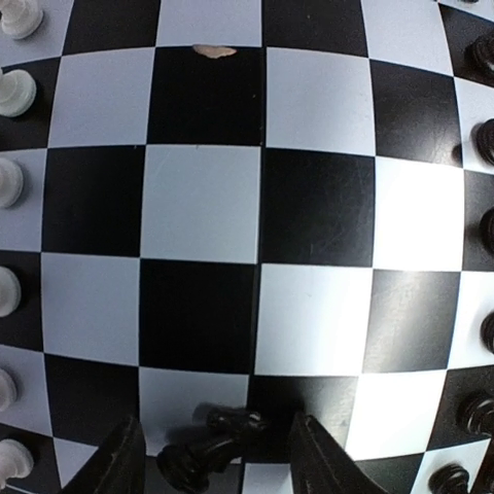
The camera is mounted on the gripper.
You point straight at the black pawn at x=450, y=479 after moving three inches right and one inch down.
The board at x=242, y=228 lies ahead of the gripper tips, along the gripper axis, by one inch.
Before approaching the board, the arm must first move zero inches right and two inches up.
The camera sees the black pawn at x=450, y=479 at a depth of three inches.
